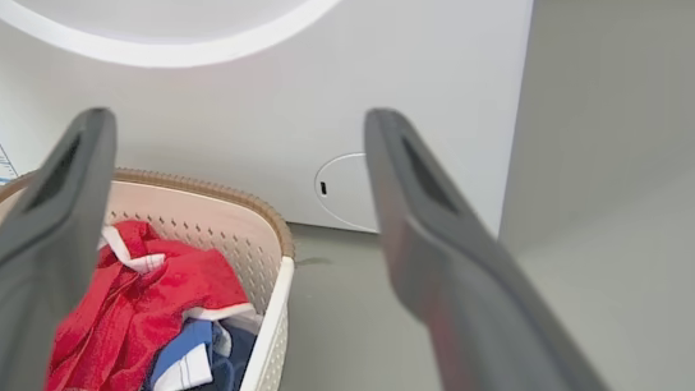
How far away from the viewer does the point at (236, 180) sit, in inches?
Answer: Its depth is about 25.1 inches.
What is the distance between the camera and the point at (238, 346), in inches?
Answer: Maybe 20.2 inches.
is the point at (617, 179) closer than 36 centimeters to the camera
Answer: no
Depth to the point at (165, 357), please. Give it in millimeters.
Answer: I'd say 477 millimeters.
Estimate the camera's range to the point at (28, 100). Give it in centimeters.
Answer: Looks like 60.1 centimeters.
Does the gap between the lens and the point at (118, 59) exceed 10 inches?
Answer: yes
